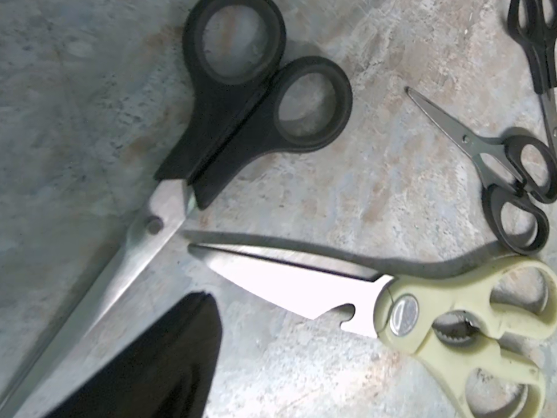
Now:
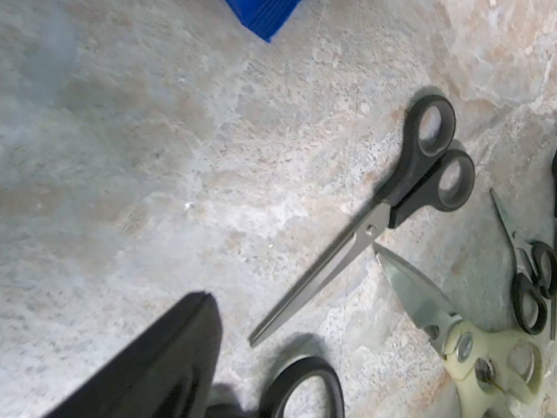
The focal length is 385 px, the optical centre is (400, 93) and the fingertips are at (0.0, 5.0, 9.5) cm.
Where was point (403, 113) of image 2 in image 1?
[174, 34]
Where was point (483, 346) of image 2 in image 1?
[440, 302]
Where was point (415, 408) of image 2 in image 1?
[356, 404]
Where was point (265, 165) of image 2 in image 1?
out of view
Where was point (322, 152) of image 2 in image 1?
[5, 144]
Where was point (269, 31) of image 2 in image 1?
out of view
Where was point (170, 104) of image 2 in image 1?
out of view
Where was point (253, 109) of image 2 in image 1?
out of view
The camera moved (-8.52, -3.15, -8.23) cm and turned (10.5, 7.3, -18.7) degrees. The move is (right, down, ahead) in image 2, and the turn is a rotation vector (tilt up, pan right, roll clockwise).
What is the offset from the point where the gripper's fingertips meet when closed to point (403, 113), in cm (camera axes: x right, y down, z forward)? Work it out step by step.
In image 1: (174, 34)
Lens distortion: small
Without the rotation = (174, 34) rotated by (-10.5, -7.3, 18.7) degrees = (133, 21)
Disparity in x = 133 − 403 = -270 px
Pixels from centre = 133 − 400 = -267 px
Depth = (focal length × move right − pixels from centre × move ahead) / disparity = (385 × (-8.52) − (-267) × (-8.23)) / (-270) = (-3280.2 − 2197.41) / (-270) = -5477.61 / (-270) = 20.3 cm
Right of the camera = (x − centre x) × depth / focal length = (403 − 400) × 20.3 / 385 = 0.2 cm
Down from the camera = (y − centre y) × depth / focal length = (113 − 93) × 20.3 / 385 = 1.1 cm
From the fingertips = (right, down, depth) − fingertips = (0.2, 1.1, 20.3) − (0.0, 5.0, 9.5) = (0.2, -3.9, 10.8) cm
If I closed now, would that point be between the fingertips? no
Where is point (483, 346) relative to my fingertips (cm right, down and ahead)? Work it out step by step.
In image 1: (440, 302)
Lens distortion: small
Without the rotation = (440, 302) rotated by (-10.5, -7.3, 18.7) degrees = (302, 399)
Disparity in x = 302 − 483 = -181 px
Pixels from centre = 302 − 400 = -98 px
Depth = (focal length × move right − pixels from centre × move ahead) / disparity = (385 × (-8.52) − (-98) × (-8.23)) / (-181) = (-3280.2 − 806.54) / (-181) = -4086.74 / (-181) = 22.6 cm
Right of the camera ≈ 4.9 cm
Down from the camera ≈ 13.9 cm
From the fingertips = (right, down, depth) − fingertips = (4.9, 13.9, 22.6) − (0.0, 5.0, 9.5) = (4.9, 8.9, 13.1) cm
If I closed now, would that point be between the fingertips? no
